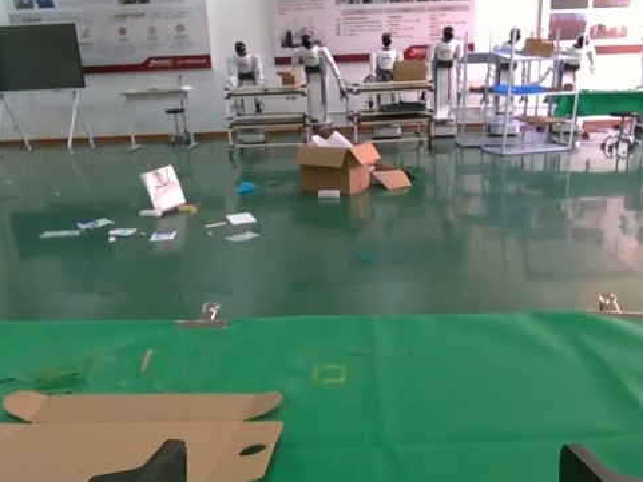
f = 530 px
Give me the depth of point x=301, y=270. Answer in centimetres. 321.9cm
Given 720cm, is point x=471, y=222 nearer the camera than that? yes
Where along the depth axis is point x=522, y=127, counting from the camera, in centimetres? 657.9cm
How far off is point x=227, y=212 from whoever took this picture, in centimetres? 433.9cm
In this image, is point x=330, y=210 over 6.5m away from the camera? no
